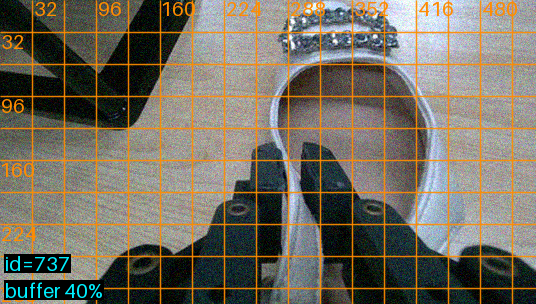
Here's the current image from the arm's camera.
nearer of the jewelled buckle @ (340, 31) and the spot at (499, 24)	the jewelled buckle @ (340, 31)
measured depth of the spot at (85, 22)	25 cm
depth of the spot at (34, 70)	24 cm
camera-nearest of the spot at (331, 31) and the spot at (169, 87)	the spot at (331, 31)
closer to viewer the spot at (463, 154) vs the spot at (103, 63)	the spot at (463, 154)
